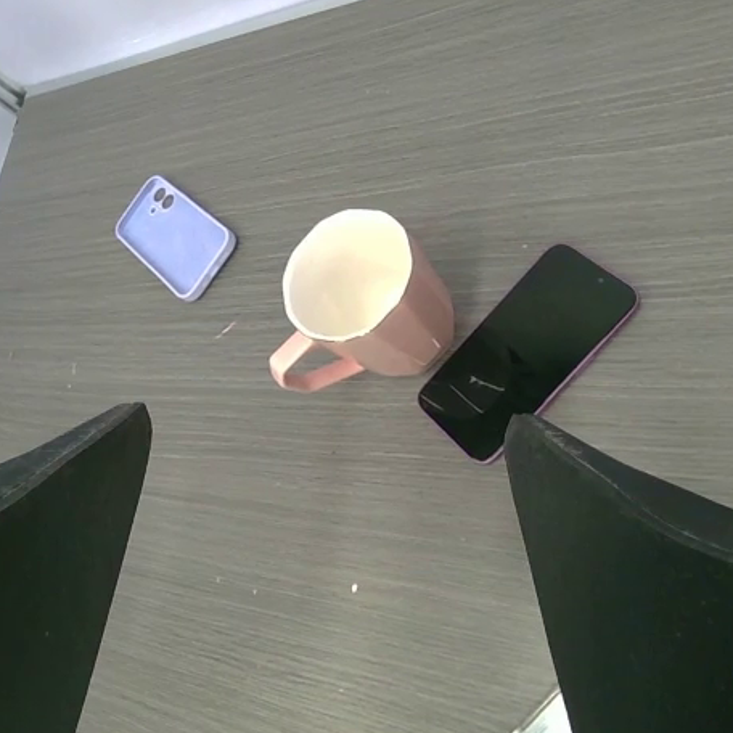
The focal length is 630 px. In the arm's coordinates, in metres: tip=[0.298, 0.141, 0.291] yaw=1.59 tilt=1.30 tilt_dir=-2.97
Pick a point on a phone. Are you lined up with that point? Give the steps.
Phone: at (566, 306)
Where the gripper would land, going straight down: (550, 540)
Offset right in the picture ≈ 0.030 m
Offset up in the picture ≈ 0.140 m
Picture right, in the arm's axes = (cos(yaw), sin(yaw)) = (cos(1.59), sin(1.59)) = (-0.019, 1.000)
Picture up, in the arm's axes = (-sin(yaw), cos(yaw)) = (-1.000, -0.019)
Move = offset right * picture right + offset up * picture up = 0.030 * (-0.019, 1.000) + 0.140 * (-1.000, -0.019) = (-0.141, 0.027) m
Goal = tip + move = (0.298, 0.141) + (-0.141, 0.027) = (0.157, 0.168) m
Length of the move = sqrt((-0.141)^2 + 0.027^2) = 0.144 m
Lined up (within 0.02 m)? 0.144 >= 0.02, so no
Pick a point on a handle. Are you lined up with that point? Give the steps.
Handle: at (298, 346)
Where the gripper would land, going straight down: (550, 540)
Offset right in the picture ≈ -0.113 m
Offset up in the picture ≈ 0.107 m
Picture right, in the arm's axes = (cos(yaw), sin(yaw)) = (cos(1.59), sin(1.59)) = (-0.019, 1.000)
Picture up, in the arm's axes = (-sin(yaw), cos(yaw)) = (-1.000, -0.019)
Move = offset right * picture right + offset up * picture up = -0.113 * (-0.019, 1.000) + 0.107 * (-1.000, -0.019) = (-0.105, -0.115) m
Goal = tip + move = (0.298, 0.141) + (-0.105, -0.115) = (0.193, 0.026) m
Length of the move = sqrt((-0.105)^2 + (-0.115)^2) = 0.156 m
Lined up (within 0.02 m)? 0.156 >= 0.02, so no
